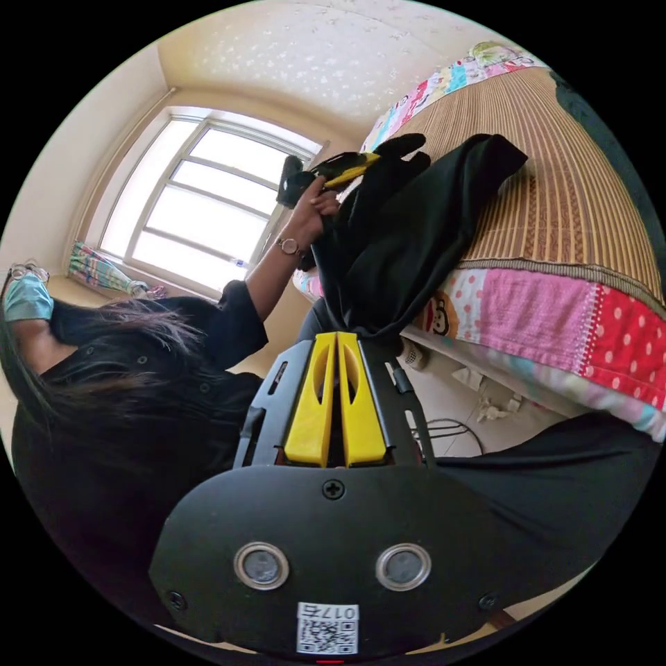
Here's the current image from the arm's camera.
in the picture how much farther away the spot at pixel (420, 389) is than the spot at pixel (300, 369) 89.9 cm
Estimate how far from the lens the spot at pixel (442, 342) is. 27.2 cm
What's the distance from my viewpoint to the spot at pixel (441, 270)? 22.2 cm
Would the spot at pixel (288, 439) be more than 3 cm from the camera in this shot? yes
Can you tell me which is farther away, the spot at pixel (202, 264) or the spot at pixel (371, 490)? the spot at pixel (202, 264)
